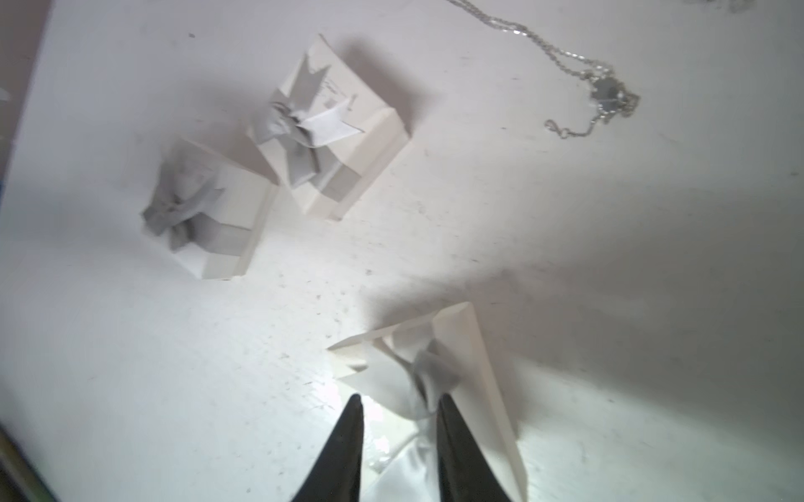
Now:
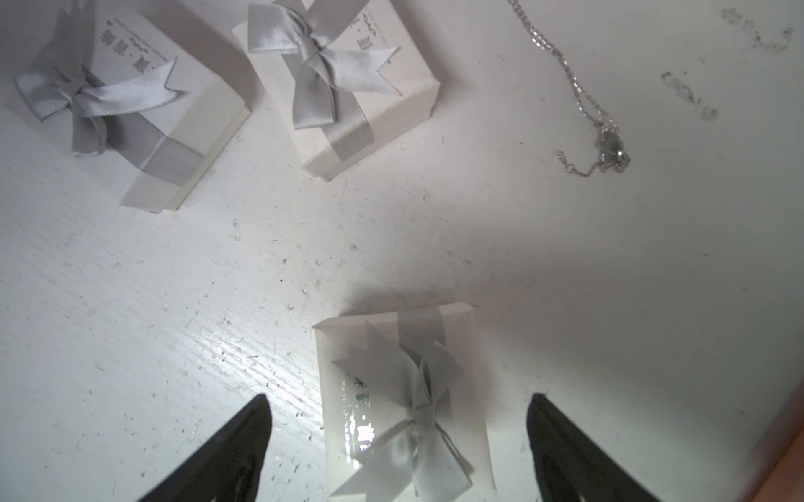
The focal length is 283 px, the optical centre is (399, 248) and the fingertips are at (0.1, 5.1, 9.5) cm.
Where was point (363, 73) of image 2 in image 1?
[332, 127]
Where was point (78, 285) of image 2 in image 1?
[196, 344]
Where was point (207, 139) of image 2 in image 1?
[249, 217]
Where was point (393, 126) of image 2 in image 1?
[372, 158]
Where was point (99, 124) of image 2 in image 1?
[182, 227]
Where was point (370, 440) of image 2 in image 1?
[386, 452]
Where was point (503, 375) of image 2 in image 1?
[538, 374]
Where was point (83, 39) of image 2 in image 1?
[171, 176]
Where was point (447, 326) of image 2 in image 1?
[437, 331]
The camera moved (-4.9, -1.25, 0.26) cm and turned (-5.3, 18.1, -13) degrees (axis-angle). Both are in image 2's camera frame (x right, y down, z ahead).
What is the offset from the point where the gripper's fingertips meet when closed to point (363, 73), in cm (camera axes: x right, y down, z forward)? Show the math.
Same point in image 1: (332, 127)
Lens distortion: small
With the camera's turn undone = (332, 127) rotated by (5.3, -18.1, 13) degrees = (260, 51)
Parallax in x = 260 - 363 = -103 px
Pixels from centre = 260 - 399 = -139 px
Depth = (focal length × move right - pixels from centre × move ahead) / parallax = (283 × (-4.9) - (-139) × 0.26) / (-103) = (-1386.7 - (-36.14)) / (-103) = -1350.56 / (-103) = 13.1 cm
Right of the camera ≈ -1.7 cm
Down from the camera ≈ -7.6 cm
Offset = (right, down, depth) - fingertips = (-1.7, -7.6, 13.1) - (0.1, 5.1, 9.5) = (-1.8, -12.7, 3.6) cm
Between the fingers? no
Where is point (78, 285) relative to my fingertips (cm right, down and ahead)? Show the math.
Same point in image 1: (196, 344)
Lens distortion: small
With the camera's turn undone = (196, 344) rotated by (5.3, -18.1, 13) degrees = (-1, 269)
Parallax in x = -1 - 78 = -79 px
Pixels from centre = -1 - 399 = -400 px
Depth = (focal length × move right - pixels from centre × move ahead) / parallax = (283 × (-4.9) - (-400) × 0.26) / (-79) = (-1386.7 - (-104)) / (-79) = -1282.7 / (-79) = 16.2 cm
Right of the camera ≈ -18.5 cm
Down from the camera ≈ 2.0 cm
Offset = (right, down, depth) - fingertips = (-18.5, 2.0, 16.2) - (0.1, 5.1, 9.5) = (-18.6, -3.1, 6.7) cm
Between the fingers? no
